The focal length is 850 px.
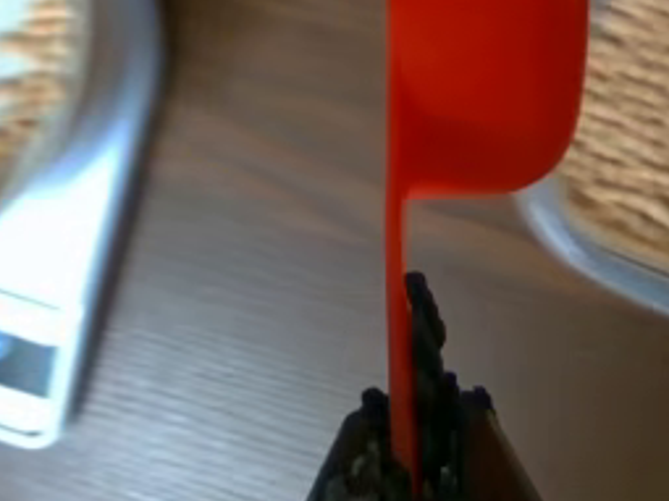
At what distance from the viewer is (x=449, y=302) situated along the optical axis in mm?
338

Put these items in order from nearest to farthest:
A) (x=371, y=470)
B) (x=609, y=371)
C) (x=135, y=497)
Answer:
1. (x=371, y=470)
2. (x=609, y=371)
3. (x=135, y=497)

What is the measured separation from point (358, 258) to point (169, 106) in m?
0.10

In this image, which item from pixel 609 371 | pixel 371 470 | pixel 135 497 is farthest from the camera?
pixel 135 497

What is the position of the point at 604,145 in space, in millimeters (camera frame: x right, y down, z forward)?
(87, -34, 266)

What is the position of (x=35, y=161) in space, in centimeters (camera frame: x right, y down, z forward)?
(-8.3, -2.5, 24.2)

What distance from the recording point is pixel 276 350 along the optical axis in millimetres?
350

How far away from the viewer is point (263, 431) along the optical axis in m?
0.36

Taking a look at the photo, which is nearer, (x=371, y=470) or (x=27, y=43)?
(x=371, y=470)

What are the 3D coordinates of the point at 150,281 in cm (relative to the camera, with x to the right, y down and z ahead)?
(-7.3, 1.2, 35.1)

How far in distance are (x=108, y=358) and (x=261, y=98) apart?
12.2cm

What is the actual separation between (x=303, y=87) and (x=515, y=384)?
0.14 metres

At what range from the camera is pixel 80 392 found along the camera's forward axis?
361mm

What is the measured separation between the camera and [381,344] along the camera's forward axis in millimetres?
354

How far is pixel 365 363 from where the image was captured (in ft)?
1.14

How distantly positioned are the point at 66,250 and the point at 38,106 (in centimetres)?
5.8

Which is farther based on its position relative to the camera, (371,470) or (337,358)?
(337,358)

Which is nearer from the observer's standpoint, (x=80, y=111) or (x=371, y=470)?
(x=371, y=470)

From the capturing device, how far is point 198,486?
1.190 ft

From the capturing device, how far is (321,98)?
1.088 ft

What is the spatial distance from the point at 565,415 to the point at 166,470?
16.3cm

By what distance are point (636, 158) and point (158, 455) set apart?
0.733 ft

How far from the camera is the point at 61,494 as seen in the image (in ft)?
1.22
